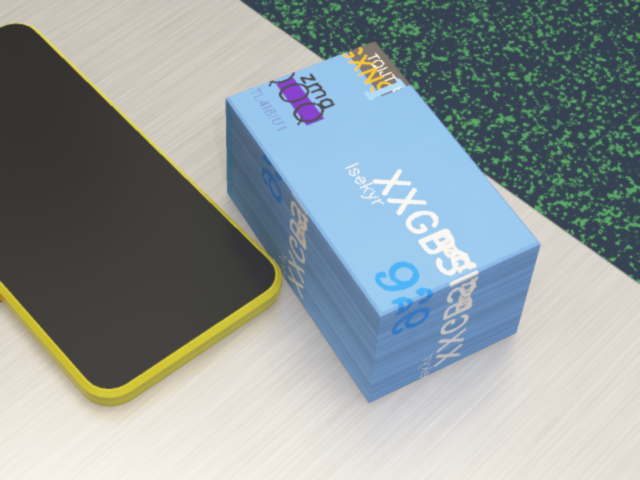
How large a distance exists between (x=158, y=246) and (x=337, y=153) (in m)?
0.066

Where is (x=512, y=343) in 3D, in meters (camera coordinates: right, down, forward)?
(0.059, 0.032, 0.434)

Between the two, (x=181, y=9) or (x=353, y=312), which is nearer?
(x=353, y=312)

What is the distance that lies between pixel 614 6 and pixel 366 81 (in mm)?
1145

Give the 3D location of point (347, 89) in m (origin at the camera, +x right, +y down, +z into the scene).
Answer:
(0.008, -0.046, 0.432)

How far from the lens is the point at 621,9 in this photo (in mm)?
1518

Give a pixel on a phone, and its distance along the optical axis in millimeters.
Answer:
(110, 234), 442 millimeters

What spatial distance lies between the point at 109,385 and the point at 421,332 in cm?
9.1

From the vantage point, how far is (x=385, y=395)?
42.0cm

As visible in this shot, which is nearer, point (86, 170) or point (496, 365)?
point (496, 365)

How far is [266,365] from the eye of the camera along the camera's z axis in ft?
1.395

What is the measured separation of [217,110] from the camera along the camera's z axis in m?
0.488

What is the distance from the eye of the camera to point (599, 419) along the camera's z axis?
419mm

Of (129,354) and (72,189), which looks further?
(72,189)

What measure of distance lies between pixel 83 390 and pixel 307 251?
0.252 feet

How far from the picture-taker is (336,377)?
424 millimetres

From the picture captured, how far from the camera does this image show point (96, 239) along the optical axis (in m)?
0.440

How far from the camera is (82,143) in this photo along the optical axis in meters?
0.464
